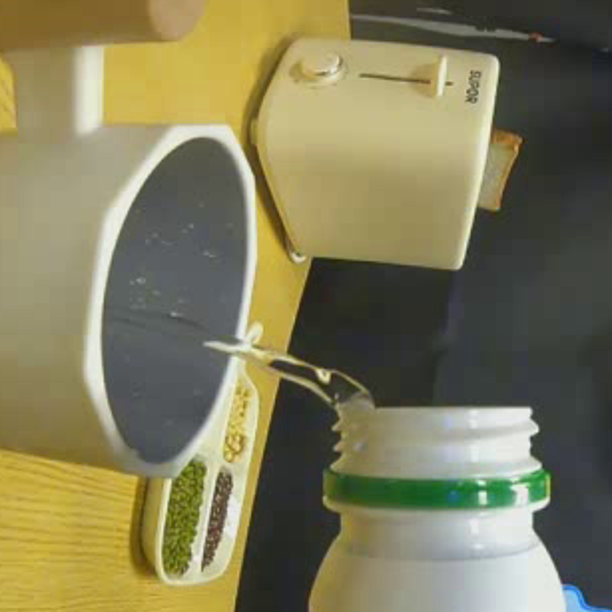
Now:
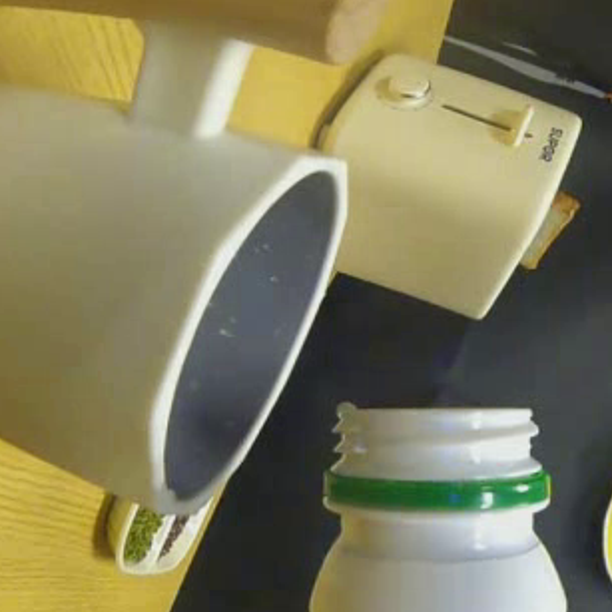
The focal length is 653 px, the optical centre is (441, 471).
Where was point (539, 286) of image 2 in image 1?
[507, 226]
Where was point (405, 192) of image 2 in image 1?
[347, 165]
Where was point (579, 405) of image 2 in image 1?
[578, 334]
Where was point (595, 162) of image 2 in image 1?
[530, 98]
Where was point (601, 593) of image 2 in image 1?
out of view
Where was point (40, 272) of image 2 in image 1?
out of view
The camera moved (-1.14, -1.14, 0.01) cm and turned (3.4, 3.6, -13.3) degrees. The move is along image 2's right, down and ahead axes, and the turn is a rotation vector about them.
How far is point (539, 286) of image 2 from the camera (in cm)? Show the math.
Same point in image 1: (507, 226)
Lens distortion: too large to triangulate
Depth ~ 75.0 cm
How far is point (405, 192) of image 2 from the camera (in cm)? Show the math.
Same point in image 1: (347, 165)
Lens distortion: too large to triangulate
Depth ~ 37.4 cm
